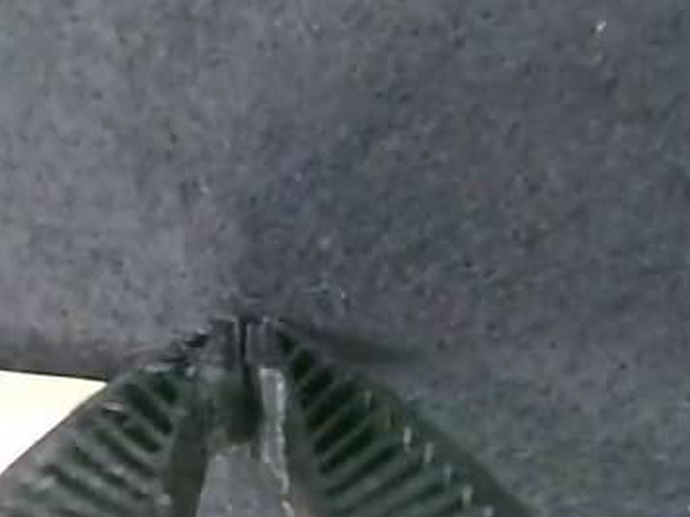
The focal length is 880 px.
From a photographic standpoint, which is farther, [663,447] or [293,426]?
[663,447]

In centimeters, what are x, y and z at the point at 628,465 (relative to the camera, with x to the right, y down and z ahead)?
(4.1, 3.0, 13.1)

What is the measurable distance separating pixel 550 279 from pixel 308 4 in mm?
48

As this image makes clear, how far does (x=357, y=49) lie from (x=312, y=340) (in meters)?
0.041

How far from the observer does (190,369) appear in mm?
117

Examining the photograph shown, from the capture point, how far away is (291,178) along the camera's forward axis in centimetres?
11.5

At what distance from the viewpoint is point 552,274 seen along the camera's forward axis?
120mm

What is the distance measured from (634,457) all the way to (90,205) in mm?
84

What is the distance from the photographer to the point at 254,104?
0.112 metres

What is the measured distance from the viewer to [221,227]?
0.389 ft

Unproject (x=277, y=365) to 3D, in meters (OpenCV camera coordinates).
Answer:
(-0.009, 0.014, 0.117)

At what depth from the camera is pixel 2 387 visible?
127 mm

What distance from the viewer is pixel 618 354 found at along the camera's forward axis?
12.4 centimetres

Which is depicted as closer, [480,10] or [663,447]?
[480,10]

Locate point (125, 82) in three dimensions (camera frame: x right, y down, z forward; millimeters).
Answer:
(-28, -22, 111)

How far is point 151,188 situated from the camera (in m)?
0.117

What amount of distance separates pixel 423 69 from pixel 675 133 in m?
0.032

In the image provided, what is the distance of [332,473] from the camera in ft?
0.327

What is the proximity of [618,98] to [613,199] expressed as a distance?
13 millimetres
